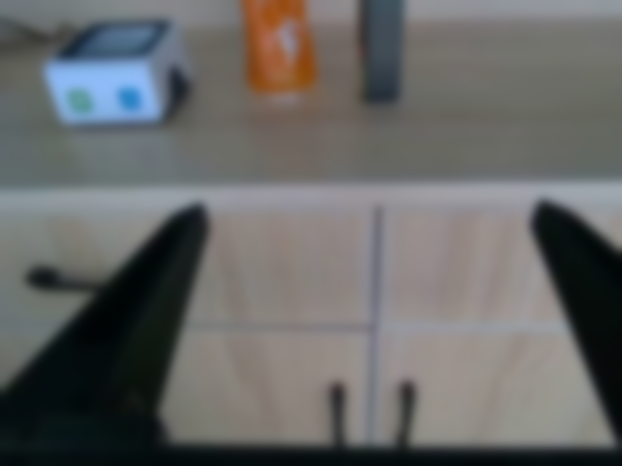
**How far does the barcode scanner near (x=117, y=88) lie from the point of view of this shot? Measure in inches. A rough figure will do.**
around 15 inches

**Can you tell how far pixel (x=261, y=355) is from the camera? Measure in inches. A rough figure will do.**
around 17 inches

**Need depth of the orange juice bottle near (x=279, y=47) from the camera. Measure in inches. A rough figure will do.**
around 15 inches

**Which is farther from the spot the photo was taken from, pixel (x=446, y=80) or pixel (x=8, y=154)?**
pixel (x=446, y=80)

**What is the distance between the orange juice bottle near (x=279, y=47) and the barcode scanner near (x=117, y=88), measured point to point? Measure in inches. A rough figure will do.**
around 6 inches

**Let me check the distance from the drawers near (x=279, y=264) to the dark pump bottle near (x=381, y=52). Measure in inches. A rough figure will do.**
around 8 inches

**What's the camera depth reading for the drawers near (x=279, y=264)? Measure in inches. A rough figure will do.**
around 14 inches

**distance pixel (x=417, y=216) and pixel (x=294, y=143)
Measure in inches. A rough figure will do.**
around 5 inches

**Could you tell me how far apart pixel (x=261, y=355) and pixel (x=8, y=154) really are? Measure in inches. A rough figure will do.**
around 12 inches

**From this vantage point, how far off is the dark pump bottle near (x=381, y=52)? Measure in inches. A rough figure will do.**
around 15 inches

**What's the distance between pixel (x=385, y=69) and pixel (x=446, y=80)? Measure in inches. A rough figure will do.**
around 4 inches

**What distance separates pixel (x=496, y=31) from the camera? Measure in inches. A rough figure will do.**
around 23 inches

